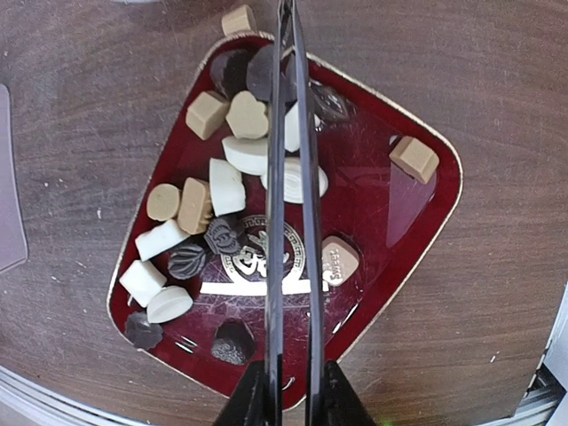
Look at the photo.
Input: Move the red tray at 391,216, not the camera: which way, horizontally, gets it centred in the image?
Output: left
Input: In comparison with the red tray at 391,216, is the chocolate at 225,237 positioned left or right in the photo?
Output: left
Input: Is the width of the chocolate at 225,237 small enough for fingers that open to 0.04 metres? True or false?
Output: true
